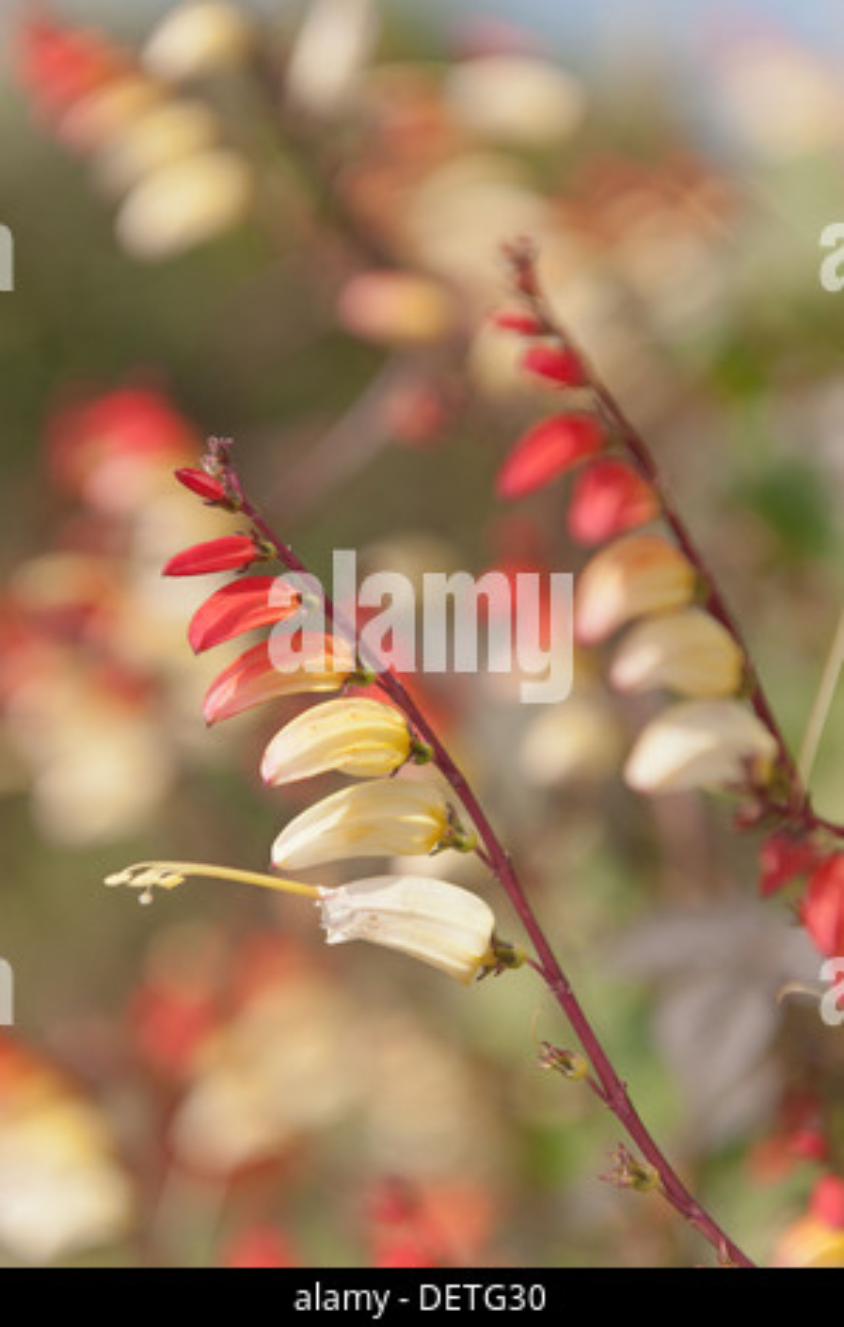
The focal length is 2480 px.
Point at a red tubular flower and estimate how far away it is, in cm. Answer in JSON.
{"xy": [280, 673], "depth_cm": 29.8}
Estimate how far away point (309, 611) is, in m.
0.294
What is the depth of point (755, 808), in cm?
31.3
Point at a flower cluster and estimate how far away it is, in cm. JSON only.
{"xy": [328, 749], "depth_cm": 29.9}
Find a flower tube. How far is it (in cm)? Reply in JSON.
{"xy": [371, 825], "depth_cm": 30.3}
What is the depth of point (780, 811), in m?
0.309
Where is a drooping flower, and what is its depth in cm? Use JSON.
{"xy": [371, 913], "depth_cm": 30.2}
